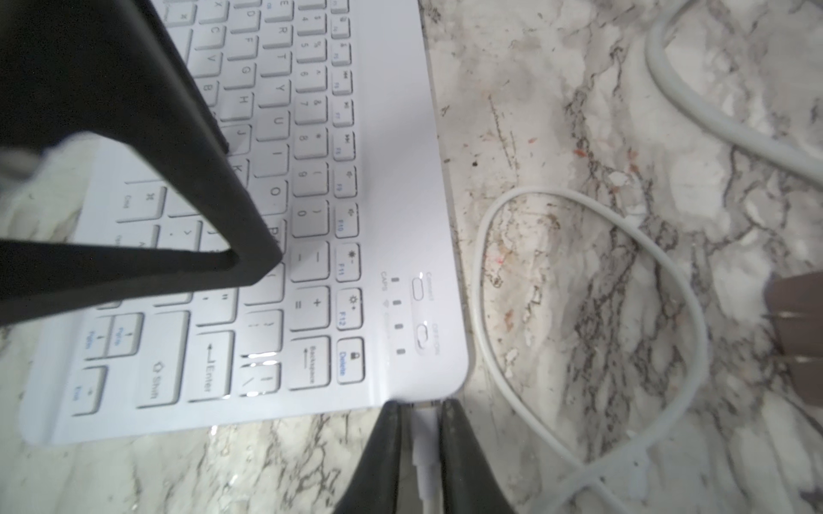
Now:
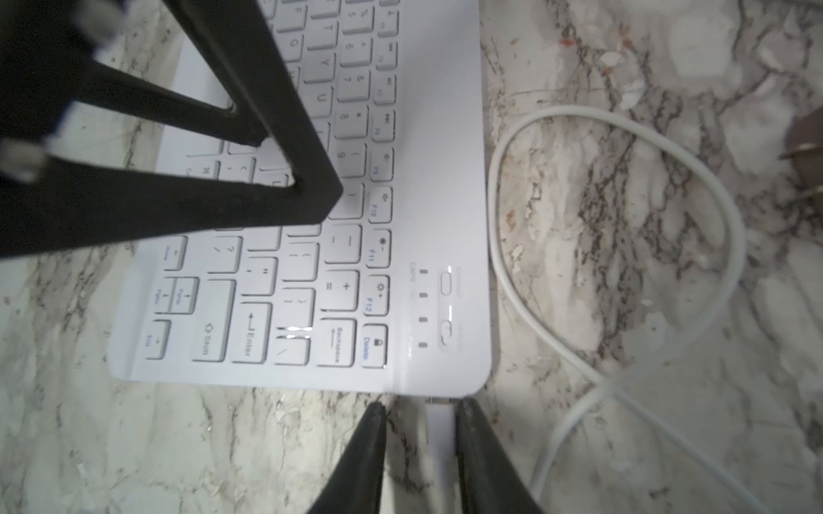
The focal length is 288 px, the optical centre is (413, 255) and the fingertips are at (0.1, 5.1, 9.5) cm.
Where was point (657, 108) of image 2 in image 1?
[656, 236]
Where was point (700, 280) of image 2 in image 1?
[683, 419]
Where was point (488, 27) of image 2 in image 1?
[509, 121]
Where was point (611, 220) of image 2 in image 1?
[604, 340]
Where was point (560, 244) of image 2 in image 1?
[554, 356]
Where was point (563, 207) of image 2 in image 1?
[560, 316]
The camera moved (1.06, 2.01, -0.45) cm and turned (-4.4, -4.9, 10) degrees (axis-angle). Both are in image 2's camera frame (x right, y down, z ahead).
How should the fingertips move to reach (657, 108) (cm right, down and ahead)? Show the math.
In image 1: (656, 236)
Lens distortion: small, but non-square pixels can throw off triangulation
Estimated depth: about 11.4 cm
Right of the camera: about 9.7 cm
Down from the camera: about -5.4 cm
Offset = (right, down, depth) - fingertips = (9.7, -5.4, 11.4) - (0.1, 5.1, 9.5) = (9.6, -10.5, 1.9) cm
Would the fingertips close on that exact spot? no
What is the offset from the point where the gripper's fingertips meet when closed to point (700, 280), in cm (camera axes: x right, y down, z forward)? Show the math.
In image 1: (683, 419)
Lens distortion: small, but non-square pixels can throw off triangulation
Estimated depth: about 9.9 cm
Right of the camera = (x - centre x) * depth / focal length = (700 - 413) * 9.9 / 288 = 9.9 cm
Down from the camera = (y - centre y) * depth / focal length = (280 - 255) * 9.9 / 288 = 0.9 cm
Offset = (right, down, depth) - fingertips = (9.9, 0.9, 9.9) - (0.1, 5.1, 9.5) = (9.8, -4.2, 0.4) cm
Would the fingertips close on that exact spot? no
